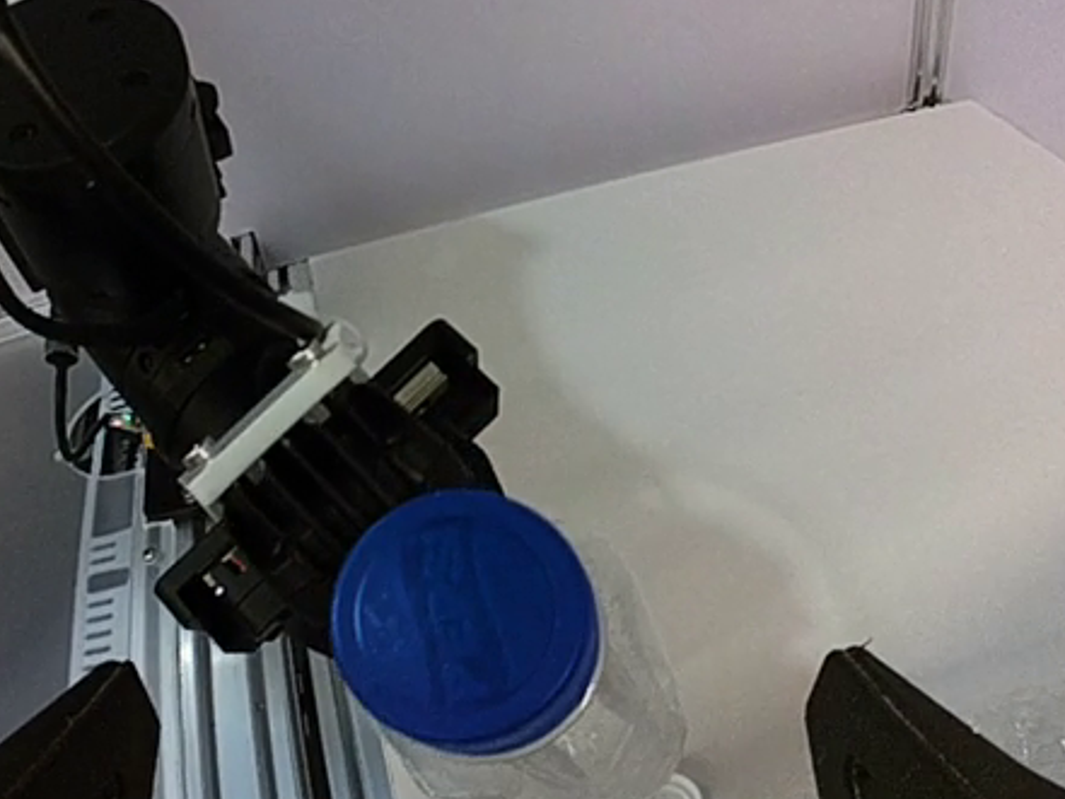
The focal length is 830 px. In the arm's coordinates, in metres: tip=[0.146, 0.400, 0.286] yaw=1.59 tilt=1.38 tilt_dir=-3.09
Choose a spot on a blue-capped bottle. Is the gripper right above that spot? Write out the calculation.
Blue-capped bottle: pixel (498, 645)
Spot straight below the gripper: (482, 716)
Error right in the image ≈ 0.005 m
Error up in the image ≈ -0.001 m
Image right, in the arm's axes = (cos(yaw), sin(yaw)) = (cos(1.59), sin(1.59)) = (-0.019, 1.000)
Image up, in the arm's axes = (-sin(yaw), cos(yaw)) = (-1.000, -0.019)
Move = error right × image right + error up × image up = 0.005 × (-0.019, 1.000) + (-0.001) × (-1.000, -0.019) = (0.001, 0.005) m
New position = tip + move = (0.146, 0.400) + (0.001, 0.005) = (0.147, 0.405) m
Distance to move = √(0.001² + 0.005²) = 0.005 m
Lined up (within 0.02 m)? 0.005 < 0.02, so yes
